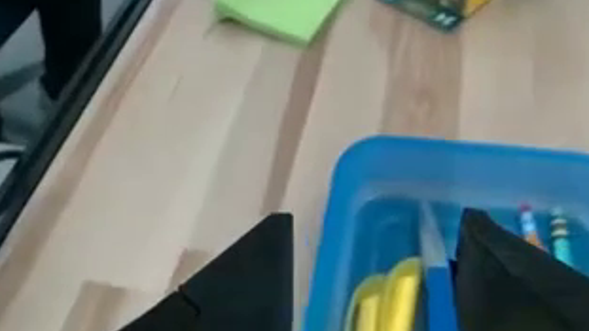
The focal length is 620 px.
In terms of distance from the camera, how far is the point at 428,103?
374 mm

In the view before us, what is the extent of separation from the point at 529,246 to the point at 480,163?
22.4 centimetres

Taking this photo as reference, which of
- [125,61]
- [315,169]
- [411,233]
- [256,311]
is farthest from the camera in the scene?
[125,61]

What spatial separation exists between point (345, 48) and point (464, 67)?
8.0 centimetres

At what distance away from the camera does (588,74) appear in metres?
0.38

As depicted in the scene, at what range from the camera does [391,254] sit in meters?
0.30

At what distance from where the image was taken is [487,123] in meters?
0.36

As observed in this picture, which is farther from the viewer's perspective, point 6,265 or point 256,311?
point 6,265

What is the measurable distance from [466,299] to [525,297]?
0.02 meters

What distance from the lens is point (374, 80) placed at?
1.281ft

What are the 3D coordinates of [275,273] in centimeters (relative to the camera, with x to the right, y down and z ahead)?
(-0.2, 1.4, 8.3)

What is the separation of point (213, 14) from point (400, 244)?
23.3 centimetres

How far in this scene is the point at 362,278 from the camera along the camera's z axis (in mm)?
297

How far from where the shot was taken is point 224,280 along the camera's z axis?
3.05 inches

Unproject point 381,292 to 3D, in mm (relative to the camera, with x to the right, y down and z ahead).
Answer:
(40, 58, 285)

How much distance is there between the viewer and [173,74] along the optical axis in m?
0.41

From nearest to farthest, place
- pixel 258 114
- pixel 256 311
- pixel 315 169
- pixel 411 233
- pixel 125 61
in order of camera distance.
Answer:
1. pixel 256 311
2. pixel 411 233
3. pixel 315 169
4. pixel 258 114
5. pixel 125 61

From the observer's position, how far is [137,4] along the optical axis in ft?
1.52

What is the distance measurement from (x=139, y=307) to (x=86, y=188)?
8.7 cm

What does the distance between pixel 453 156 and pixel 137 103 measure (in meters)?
0.20

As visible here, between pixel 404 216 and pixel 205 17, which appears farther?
pixel 205 17

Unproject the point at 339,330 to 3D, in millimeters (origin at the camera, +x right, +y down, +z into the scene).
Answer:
(21, 74, 281)

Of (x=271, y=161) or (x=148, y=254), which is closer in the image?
(x=148, y=254)
